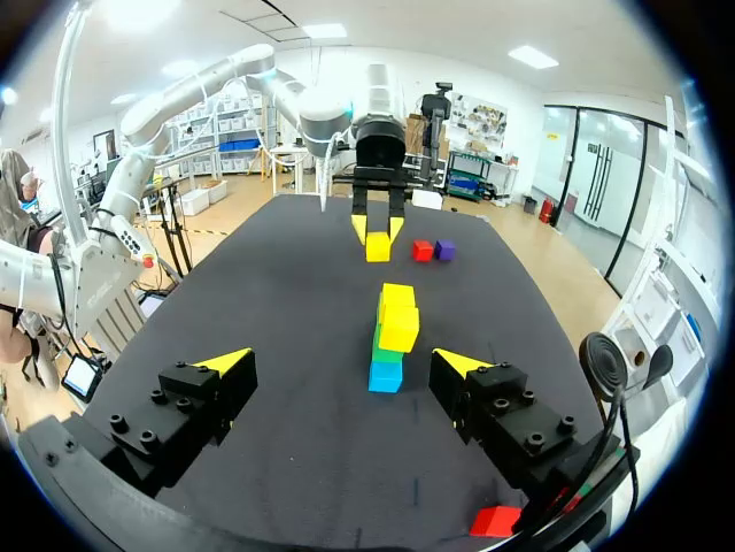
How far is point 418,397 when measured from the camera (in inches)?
8.82

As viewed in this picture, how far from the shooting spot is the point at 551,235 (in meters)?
2.815

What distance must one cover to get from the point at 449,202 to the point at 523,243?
1.323m

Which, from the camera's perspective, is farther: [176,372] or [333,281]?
[333,281]

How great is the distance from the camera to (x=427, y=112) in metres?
2.050

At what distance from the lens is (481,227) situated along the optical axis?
0.635 meters

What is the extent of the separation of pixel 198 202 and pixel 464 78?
15.625 feet

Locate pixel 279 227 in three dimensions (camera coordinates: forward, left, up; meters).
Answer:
(0.538, 0.166, 0.094)

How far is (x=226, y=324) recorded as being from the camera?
28.7 cm

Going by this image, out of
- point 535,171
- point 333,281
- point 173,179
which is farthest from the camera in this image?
point 535,171

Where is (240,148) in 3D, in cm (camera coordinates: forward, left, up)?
(386.7, 210.6, 225.8)

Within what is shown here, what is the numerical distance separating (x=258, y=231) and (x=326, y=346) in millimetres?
345

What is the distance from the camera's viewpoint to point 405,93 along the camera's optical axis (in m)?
3.411

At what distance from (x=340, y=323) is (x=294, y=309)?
2.64 inches

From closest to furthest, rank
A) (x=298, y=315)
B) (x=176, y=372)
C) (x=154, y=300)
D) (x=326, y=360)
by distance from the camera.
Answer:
(x=176, y=372), (x=326, y=360), (x=298, y=315), (x=154, y=300)

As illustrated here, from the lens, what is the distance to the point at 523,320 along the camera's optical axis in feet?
1.055

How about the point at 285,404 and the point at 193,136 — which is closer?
the point at 285,404

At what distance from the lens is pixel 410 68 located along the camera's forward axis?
311.6 centimetres

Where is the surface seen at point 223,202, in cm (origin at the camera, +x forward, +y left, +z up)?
(284.6, 171.4, 86.8)

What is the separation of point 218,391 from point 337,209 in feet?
1.995

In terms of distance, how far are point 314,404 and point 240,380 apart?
154 millimetres

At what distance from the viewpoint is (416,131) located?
346.5cm

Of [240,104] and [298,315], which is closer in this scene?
[298,315]
